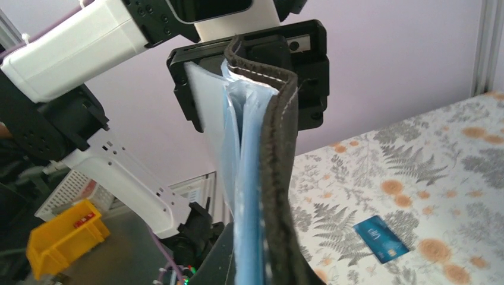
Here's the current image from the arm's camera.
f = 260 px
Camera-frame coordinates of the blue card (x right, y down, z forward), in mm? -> (227, 168, 443)
